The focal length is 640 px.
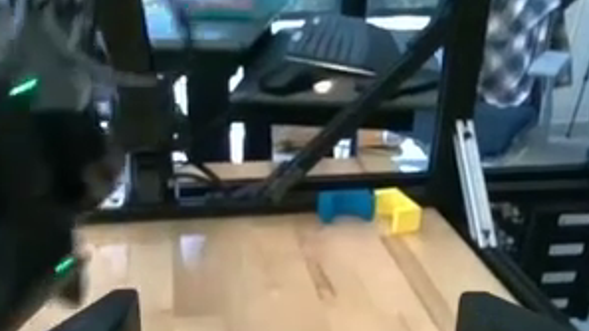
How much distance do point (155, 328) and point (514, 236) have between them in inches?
19.60

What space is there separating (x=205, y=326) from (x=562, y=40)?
8.214 ft

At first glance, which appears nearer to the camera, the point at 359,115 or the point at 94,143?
the point at 94,143

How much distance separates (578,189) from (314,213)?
33.7 centimetres

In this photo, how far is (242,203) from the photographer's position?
30.68 inches

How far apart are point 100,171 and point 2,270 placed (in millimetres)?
73

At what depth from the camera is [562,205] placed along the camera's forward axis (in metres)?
0.85

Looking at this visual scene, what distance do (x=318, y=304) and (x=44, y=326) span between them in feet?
0.84

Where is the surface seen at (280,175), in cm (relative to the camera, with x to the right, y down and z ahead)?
(-1.9, 1.3, 77.7)

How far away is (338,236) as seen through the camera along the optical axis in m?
0.74

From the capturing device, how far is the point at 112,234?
0.72 meters

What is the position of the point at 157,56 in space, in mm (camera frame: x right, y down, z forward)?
(-226, -178, 1048)

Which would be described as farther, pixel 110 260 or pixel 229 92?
pixel 229 92

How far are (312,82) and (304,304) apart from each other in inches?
21.82

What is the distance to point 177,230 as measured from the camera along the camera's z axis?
0.74 m

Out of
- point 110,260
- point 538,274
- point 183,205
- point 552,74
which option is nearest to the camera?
point 110,260

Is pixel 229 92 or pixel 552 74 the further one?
pixel 552 74

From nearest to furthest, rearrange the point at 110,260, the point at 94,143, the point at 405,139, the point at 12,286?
1. the point at 12,286
2. the point at 94,143
3. the point at 110,260
4. the point at 405,139

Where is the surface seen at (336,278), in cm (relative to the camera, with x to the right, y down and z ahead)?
(4.0, 11.6, 65.5)

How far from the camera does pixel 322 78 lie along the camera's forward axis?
43.60 inches

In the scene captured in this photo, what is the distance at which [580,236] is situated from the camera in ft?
2.83

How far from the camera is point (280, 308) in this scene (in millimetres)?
600

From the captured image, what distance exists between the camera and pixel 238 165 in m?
0.93
